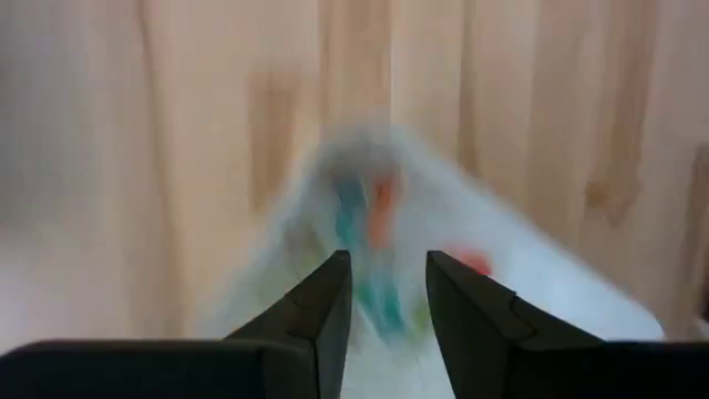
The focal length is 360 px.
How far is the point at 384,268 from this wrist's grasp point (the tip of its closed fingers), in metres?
0.13

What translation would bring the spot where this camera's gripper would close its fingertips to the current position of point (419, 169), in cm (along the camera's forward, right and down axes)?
(11.4, 2.8, -4.0)

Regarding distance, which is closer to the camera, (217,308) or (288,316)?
(288,316)

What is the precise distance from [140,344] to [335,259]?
0.06 meters

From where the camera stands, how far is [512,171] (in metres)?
0.23

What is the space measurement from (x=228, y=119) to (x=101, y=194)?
89 millimetres

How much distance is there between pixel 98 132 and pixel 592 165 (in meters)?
0.30

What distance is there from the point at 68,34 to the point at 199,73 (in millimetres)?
71

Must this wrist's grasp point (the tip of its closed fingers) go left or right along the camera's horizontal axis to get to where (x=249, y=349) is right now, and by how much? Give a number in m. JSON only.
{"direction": "left", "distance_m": 0.021}

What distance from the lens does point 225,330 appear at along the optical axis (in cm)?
23.7

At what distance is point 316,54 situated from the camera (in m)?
0.21

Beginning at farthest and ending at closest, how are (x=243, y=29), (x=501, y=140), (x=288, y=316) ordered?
(x=501, y=140) → (x=243, y=29) → (x=288, y=316)

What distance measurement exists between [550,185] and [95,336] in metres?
0.31

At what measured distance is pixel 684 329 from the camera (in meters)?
0.27

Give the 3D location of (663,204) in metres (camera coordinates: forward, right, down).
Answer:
(0.244, 0.210, 0.001)

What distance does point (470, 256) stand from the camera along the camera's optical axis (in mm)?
240

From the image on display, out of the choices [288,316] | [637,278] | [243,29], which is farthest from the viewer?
[637,278]

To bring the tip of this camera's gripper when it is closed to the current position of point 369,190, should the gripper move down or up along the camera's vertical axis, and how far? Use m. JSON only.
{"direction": "up", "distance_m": 0.027}

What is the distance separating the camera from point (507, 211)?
0.771 ft

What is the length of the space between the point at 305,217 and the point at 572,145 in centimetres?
17.7

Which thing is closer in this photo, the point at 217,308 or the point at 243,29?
the point at 243,29

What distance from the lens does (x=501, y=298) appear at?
0.241ft

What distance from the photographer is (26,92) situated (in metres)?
0.20

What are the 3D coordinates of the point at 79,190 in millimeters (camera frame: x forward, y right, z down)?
(211, -165, -8)

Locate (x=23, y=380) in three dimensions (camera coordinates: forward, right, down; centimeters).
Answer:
(3.6, -3.4, 1.8)

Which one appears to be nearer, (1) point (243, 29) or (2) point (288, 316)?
(2) point (288, 316)

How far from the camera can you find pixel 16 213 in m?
0.21
